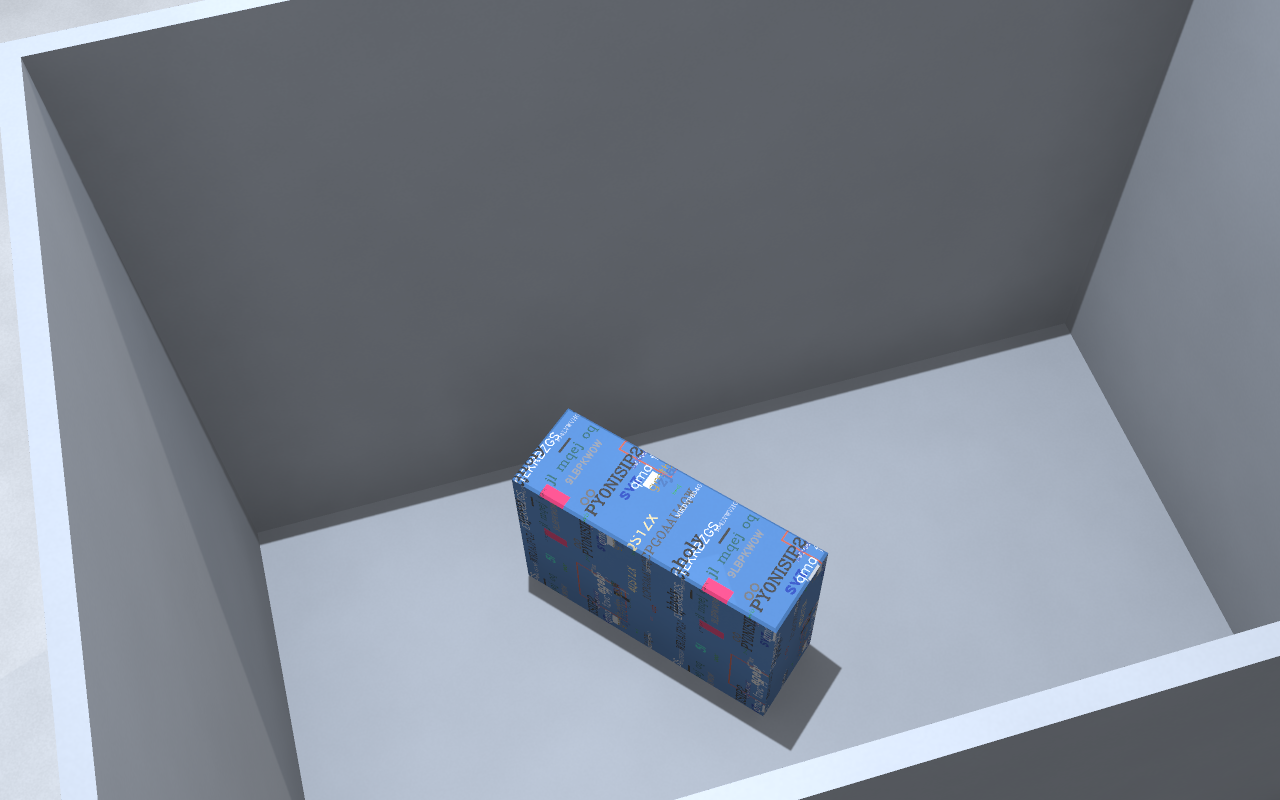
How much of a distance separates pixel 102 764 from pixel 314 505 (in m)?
0.258

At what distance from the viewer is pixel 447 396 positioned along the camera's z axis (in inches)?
18.36

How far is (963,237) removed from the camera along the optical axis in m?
0.476

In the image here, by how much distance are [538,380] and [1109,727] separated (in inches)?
10.11

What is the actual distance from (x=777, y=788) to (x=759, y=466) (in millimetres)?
282

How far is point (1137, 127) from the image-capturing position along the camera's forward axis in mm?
454

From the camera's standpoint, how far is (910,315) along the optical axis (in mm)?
506

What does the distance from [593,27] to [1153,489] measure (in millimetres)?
262

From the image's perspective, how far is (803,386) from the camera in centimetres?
52.4

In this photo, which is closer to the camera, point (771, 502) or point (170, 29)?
point (170, 29)

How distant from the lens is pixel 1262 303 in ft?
1.358

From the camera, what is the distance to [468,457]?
0.499 meters

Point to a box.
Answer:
(668,560)

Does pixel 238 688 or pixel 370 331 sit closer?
pixel 238 688

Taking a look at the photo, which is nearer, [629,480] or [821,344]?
[629,480]

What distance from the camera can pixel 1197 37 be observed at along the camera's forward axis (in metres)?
0.412

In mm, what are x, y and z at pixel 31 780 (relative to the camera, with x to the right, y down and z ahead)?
(-185, 115, 460)

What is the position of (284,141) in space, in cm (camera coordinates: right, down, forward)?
(-8.4, -6.1, 35.8)
